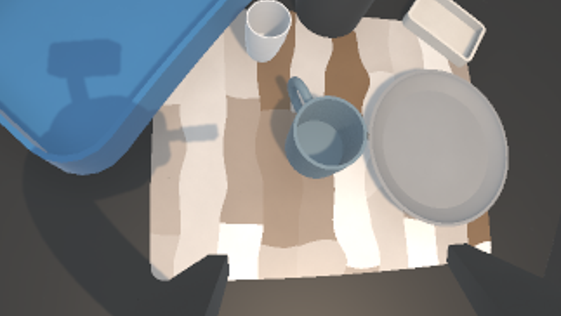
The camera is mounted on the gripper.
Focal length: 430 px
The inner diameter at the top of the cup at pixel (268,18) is 4.3 centimeters.
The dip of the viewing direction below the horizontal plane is 75 degrees.
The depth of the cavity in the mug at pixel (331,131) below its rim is 6.3 centimeters.
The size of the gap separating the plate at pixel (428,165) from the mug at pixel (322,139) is 2.0 centimeters.
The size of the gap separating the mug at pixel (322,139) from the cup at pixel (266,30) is 3.6 centimeters.
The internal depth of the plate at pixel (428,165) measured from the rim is 1.5 centimeters.
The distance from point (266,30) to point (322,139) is 14.1 centimeters.
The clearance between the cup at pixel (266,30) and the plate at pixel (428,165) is 12.3 centimeters.
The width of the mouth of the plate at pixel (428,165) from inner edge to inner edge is 18.2 centimeters.
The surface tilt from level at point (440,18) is 1 degree.
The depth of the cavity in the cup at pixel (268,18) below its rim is 6.3 centimeters.
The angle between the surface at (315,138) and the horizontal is 0 degrees.
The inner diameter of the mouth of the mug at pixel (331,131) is 6.6 centimeters.
